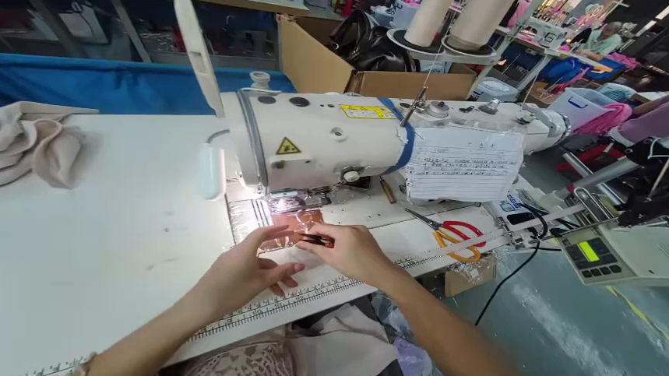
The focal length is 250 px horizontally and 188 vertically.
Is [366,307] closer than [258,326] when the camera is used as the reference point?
No

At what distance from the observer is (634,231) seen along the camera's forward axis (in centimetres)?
28.4

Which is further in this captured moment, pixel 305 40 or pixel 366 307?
pixel 305 40

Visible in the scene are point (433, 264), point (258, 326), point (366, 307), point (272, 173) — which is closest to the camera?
point (272, 173)

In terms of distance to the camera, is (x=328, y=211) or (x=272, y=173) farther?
(x=328, y=211)

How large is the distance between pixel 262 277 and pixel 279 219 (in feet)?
0.529

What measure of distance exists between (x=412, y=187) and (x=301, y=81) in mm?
536

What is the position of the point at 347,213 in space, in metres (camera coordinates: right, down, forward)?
(0.025, 0.061, 0.440)

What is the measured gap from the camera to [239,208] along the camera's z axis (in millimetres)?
415

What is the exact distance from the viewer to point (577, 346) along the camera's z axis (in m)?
0.993

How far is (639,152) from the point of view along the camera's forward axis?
1.164 ft

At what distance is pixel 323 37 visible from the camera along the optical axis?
66.4 cm

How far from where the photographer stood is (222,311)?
9.19 inches

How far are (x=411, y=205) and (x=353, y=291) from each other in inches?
9.07

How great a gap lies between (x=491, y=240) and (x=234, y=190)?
0.480 metres

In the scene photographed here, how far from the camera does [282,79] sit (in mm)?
772

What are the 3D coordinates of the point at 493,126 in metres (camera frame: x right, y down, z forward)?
(0.198, -0.102, 0.283)

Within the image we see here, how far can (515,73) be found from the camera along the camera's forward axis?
289.3cm

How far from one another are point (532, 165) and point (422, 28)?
2585mm

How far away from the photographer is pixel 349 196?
1.529 feet

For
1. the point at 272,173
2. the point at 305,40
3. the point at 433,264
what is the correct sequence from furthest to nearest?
the point at 305,40 > the point at 433,264 > the point at 272,173

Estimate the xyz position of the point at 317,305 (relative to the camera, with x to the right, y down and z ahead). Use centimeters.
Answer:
(-2.1, 21.1, 33.1)

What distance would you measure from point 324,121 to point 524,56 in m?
3.741
